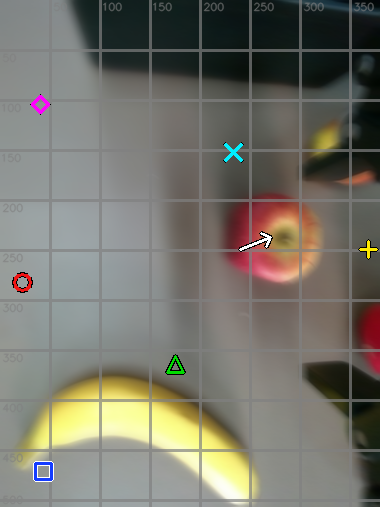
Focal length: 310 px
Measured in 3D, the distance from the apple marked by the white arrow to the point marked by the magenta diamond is 0.204 m.
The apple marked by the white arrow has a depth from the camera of 0.216 m.
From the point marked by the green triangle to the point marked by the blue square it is 0.129 m.
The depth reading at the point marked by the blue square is 0.238 m.
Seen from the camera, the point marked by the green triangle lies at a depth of 0.260 m.
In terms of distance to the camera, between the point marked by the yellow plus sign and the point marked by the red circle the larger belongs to the point marked by the yellow plus sign.
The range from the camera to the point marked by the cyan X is 0.271 m.
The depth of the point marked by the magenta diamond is 0.236 m.
